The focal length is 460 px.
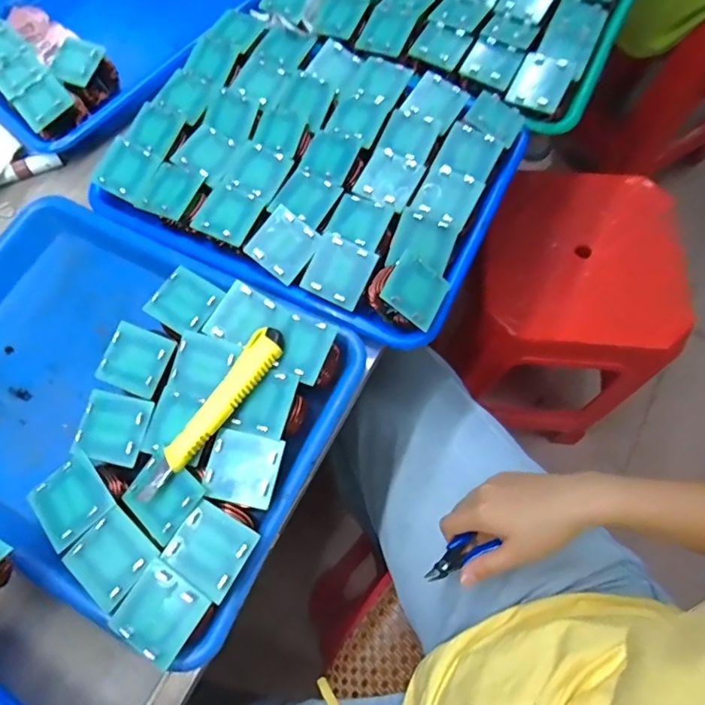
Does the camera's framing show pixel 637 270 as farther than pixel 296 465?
Yes

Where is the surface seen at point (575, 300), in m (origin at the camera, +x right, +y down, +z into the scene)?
(0.331, -0.078, 0.679)

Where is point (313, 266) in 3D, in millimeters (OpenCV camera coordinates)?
(-29, -64, 339)

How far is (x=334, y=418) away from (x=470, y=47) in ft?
1.237

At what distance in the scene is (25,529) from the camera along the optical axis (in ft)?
1.051

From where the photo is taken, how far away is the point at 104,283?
0.405 metres

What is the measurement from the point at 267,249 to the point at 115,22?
0.434 m

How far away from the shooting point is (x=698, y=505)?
0.343 meters

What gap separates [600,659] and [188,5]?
0.760 meters

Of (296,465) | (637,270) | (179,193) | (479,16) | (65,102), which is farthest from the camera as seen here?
(637,270)

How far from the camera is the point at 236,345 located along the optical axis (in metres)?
0.326

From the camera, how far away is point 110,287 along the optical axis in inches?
15.87

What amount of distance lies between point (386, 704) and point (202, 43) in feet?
2.177

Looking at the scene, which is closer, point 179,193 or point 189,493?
point 189,493

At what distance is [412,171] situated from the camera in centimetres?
37.4

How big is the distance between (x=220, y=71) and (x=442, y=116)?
0.691 ft

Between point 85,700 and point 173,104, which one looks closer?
point 85,700

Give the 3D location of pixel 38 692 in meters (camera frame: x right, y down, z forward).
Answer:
(-0.207, 0.225, 0.302)

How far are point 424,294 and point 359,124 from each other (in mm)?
168

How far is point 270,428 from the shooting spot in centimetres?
30.9

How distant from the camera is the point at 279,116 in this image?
40.4cm

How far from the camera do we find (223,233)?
35.9 centimetres

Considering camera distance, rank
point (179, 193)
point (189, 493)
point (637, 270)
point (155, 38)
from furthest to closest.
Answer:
point (637, 270)
point (155, 38)
point (179, 193)
point (189, 493)
